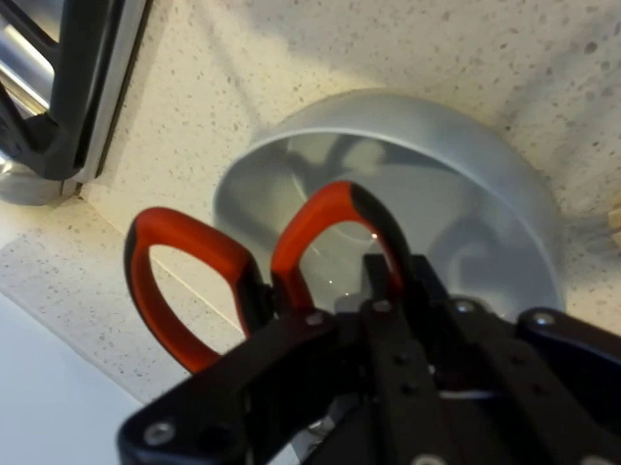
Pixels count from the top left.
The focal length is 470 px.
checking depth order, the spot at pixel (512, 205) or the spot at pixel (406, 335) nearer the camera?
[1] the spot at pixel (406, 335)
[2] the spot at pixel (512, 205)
1
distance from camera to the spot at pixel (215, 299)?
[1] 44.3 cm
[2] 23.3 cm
1
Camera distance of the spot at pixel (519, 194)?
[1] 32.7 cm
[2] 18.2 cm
2
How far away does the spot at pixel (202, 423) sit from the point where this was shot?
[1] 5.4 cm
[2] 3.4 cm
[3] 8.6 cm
3
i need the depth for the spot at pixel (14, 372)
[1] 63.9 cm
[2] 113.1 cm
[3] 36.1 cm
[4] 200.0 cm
3
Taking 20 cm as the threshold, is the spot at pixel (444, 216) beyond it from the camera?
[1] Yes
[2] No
1
